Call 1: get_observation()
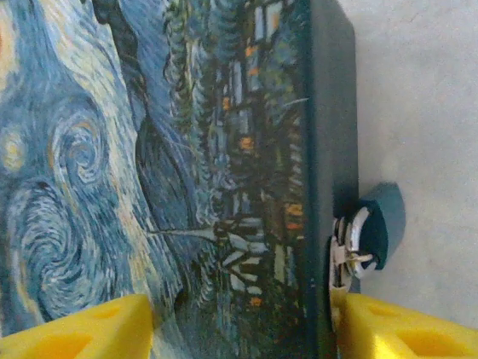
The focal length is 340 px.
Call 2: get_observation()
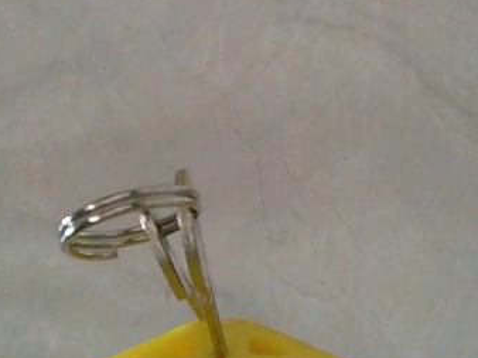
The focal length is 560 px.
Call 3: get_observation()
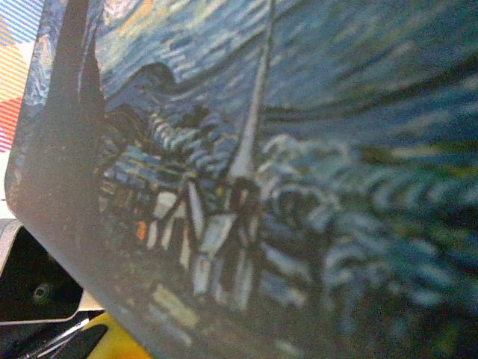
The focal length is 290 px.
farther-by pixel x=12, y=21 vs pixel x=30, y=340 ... 35.4 centimeters.
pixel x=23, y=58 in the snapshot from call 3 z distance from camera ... 55.2 centimeters.
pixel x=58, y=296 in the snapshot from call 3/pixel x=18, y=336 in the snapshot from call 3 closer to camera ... Pixel x=58, y=296 in the snapshot from call 3.
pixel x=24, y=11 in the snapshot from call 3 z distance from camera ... 53.7 centimeters.
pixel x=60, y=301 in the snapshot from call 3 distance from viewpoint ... 13.2 centimeters.
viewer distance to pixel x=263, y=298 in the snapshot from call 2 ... 31.6 centimeters.
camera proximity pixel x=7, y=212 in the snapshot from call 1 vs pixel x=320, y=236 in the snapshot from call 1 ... Pixel x=320, y=236 in the snapshot from call 1.
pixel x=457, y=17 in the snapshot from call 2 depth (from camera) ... 37.7 centimeters.
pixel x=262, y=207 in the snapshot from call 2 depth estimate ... 34.1 centimeters.
